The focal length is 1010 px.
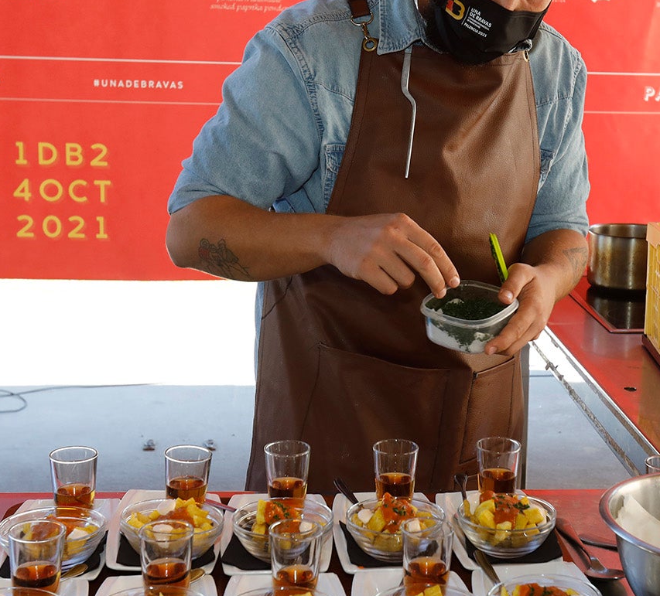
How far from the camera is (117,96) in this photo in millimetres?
4475

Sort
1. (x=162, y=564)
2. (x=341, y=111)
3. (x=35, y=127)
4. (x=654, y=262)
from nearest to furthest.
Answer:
(x=162, y=564), (x=341, y=111), (x=654, y=262), (x=35, y=127)

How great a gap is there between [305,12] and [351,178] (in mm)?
319

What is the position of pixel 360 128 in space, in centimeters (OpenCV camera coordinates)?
(6, -31, 185)

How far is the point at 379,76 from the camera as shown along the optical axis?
1.85 meters

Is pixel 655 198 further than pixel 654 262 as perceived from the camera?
Yes

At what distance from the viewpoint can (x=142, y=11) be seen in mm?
4400

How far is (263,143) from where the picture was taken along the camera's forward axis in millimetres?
1815

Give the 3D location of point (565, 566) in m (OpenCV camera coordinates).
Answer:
(0.31, 0.35, 1.32)

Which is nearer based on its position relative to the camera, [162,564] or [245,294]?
[162,564]

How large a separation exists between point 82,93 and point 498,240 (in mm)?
2986

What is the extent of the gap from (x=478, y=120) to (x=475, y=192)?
0.14 metres

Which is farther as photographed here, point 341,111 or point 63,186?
point 63,186

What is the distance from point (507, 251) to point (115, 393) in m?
3.01

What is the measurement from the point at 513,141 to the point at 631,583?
3.21ft

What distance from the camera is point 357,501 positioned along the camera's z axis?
5.00 feet

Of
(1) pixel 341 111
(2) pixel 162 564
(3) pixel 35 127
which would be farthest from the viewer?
(3) pixel 35 127

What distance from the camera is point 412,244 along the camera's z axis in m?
1.59

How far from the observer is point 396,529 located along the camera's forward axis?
1.37 m

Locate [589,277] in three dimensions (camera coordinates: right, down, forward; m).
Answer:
(0.78, -0.06, 3.00)

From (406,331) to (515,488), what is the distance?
1.52 ft

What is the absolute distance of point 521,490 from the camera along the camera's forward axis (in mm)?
1550

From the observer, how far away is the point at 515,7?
172cm
